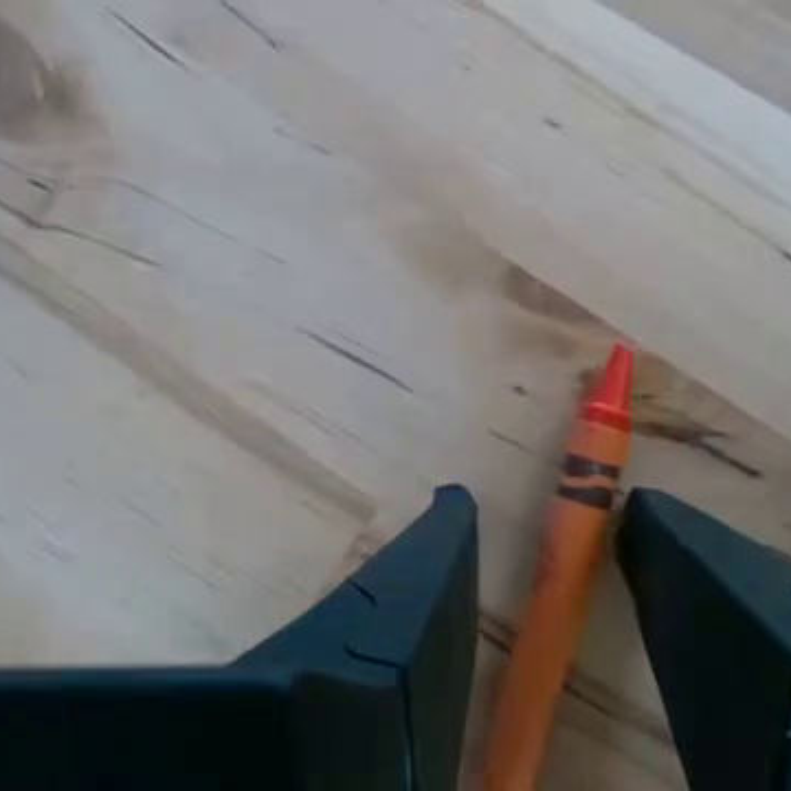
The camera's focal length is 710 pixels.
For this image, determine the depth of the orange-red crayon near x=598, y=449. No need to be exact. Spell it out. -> Ten centimetres.
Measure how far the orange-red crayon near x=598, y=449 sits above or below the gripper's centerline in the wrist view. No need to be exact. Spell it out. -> One centimetre up.
